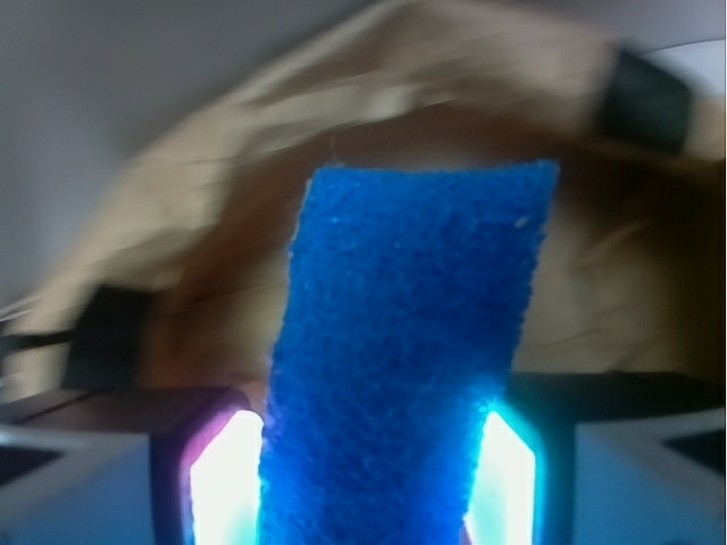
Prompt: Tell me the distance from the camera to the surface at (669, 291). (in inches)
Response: Roughly 5.8 inches

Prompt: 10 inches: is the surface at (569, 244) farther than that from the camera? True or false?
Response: False

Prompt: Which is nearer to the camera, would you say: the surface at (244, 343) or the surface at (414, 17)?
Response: The surface at (414, 17)

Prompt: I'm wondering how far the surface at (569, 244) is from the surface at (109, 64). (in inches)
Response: Roughly 10.3 inches

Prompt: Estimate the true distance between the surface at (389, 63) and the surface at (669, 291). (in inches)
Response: Roughly 5.9 inches

